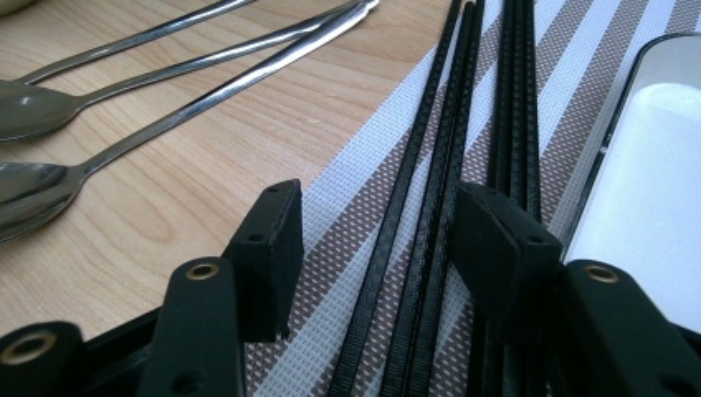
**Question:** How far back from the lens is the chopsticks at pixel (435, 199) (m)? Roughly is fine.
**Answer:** 0.12

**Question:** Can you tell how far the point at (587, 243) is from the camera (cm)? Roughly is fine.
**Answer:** 11

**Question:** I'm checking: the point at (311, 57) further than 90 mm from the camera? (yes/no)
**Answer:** Yes.

